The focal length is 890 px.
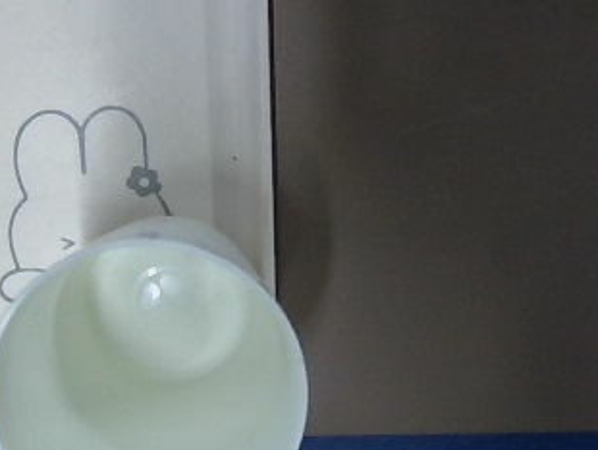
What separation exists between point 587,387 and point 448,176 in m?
0.087

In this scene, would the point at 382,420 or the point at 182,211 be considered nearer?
the point at 182,211

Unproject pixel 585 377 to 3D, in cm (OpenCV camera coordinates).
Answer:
(9.6, 5.1, 30.7)

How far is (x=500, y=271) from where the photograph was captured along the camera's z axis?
297 millimetres

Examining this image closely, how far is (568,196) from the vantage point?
0.964ft

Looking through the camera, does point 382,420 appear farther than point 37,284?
Yes

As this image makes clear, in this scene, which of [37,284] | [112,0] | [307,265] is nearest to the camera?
[37,284]

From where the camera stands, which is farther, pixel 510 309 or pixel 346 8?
pixel 510 309

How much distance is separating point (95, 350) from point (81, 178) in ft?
0.186

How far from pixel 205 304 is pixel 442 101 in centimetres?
9.9

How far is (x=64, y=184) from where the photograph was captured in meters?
0.281

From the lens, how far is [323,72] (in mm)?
281

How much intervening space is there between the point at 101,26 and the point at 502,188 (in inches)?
5.35

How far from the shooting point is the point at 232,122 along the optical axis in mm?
280

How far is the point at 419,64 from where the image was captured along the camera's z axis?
0.925 feet

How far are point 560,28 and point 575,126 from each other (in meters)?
0.031

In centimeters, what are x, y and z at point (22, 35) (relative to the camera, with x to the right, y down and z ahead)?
(-8.5, -5.8, 27.1)

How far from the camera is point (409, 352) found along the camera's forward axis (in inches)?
11.85

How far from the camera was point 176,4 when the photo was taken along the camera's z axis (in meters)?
0.272

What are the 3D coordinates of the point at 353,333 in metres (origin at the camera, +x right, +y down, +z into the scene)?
(0.018, 0.036, 0.298)

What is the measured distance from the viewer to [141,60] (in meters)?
0.275

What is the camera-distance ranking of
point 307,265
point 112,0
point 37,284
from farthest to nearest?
point 307,265, point 112,0, point 37,284

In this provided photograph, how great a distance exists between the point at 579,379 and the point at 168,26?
17.8cm
